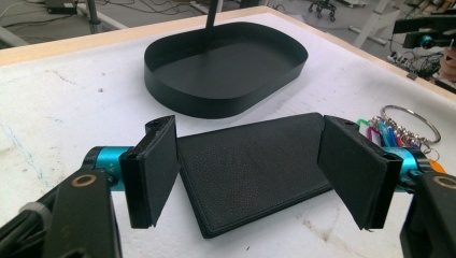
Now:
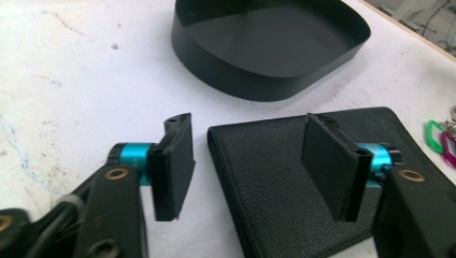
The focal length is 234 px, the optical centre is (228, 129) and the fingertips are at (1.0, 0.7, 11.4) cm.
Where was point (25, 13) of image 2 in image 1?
[33, 73]
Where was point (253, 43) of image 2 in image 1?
[211, 75]
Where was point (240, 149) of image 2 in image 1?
[199, 156]
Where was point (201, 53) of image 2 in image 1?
[165, 88]
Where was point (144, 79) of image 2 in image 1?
[124, 111]
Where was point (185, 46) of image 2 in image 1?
[154, 85]
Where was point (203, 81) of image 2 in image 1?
[170, 108]
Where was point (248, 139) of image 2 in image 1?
[207, 146]
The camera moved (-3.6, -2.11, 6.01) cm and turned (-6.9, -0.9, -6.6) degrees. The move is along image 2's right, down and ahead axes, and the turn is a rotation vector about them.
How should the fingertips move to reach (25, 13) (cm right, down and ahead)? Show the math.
Match in image 1: (33, 73)
Lens distortion: small, but the shift is too small to rely on once the turn is undone
Depth: about 19.5 cm
Right of the camera = (x - centre x) * depth / focal length = (25 - 228) * 19.5 / 234 = -16.9 cm
Down from the camera = (y - centre y) * depth / focal length = (13 - 129) * 19.5 / 234 = -9.7 cm
From the fingertips = (right, down, depth) - fingertips = (-16.9, -9.7, 19.5) - (1.0, 0.7, 11.4) = (-17.9, -10.4, 8.1) cm
Would closing now pinch that exact spot? no
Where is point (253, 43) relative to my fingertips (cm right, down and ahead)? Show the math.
Match in image 1: (211, 75)
Lens distortion: small
With the camera's turn undone = (211, 75) rotated by (6.9, 0.9, 6.6) degrees = (222, 43)
Shift in x = 222 - 253 = -31 px
Pixels from centre = 222 - 228 = -6 px
Depth = (focal length * move right - pixels from centre * move ahead) / shift = (234 * (-3.6) - (-6) * 6.01) / (-31) = (-842.4 - (-36.06)) / (-31) = -806.34 / (-31) = 26.0 cm
Right of the camera = (x - centre x) * depth / focal length = (253 - 228) * 26.0 / 234 = 2.8 cm
Down from the camera = (y - centre y) * depth / focal length = (43 - 129) * 26.0 / 234 = -9.6 cm
From the fingertips = (right, down, depth) - fingertips = (2.8, -9.6, 26.0) - (1.0, 0.7, 11.4) = (1.8, -10.3, 14.6) cm
Would closing now pinch that exact spot? no
